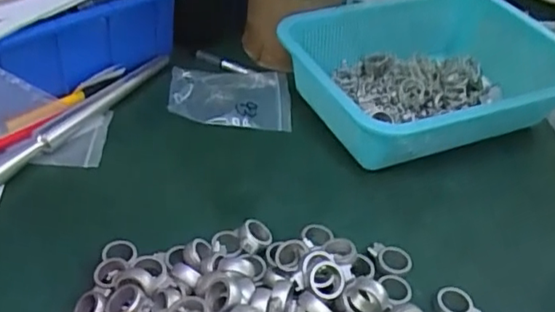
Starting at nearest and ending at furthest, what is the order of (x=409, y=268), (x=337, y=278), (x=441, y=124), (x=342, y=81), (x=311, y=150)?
(x=337, y=278) < (x=409, y=268) < (x=441, y=124) < (x=311, y=150) < (x=342, y=81)

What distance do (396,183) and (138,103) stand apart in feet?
0.901

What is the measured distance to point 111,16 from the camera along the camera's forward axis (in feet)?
1.952

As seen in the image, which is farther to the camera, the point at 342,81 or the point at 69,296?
the point at 342,81

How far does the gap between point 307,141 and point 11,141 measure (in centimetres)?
27.8

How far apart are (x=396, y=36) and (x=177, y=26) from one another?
0.832 feet

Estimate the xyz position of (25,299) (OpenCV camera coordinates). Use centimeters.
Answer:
(-19.4, 11.0, 42.0)

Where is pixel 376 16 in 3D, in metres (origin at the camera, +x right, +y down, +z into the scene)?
(0.106, -0.151, 0.639)

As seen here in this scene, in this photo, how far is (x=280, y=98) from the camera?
1.956ft

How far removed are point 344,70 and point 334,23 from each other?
4.9cm

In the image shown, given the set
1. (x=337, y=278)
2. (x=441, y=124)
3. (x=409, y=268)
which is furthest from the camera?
(x=441, y=124)

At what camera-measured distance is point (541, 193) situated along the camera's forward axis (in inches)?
21.05

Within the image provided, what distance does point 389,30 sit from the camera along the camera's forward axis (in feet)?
2.135

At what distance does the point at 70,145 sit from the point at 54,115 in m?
0.038

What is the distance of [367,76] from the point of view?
23.82 inches

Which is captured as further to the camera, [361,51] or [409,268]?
[361,51]

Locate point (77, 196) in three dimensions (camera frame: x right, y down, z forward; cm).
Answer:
(-17.7, 3.6, 49.2)

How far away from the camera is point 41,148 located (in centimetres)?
50.9

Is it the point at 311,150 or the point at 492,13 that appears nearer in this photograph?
the point at 311,150

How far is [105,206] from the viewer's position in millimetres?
479

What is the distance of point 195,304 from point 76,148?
0.842 ft

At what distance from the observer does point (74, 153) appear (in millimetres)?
527

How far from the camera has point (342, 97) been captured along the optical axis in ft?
1.873
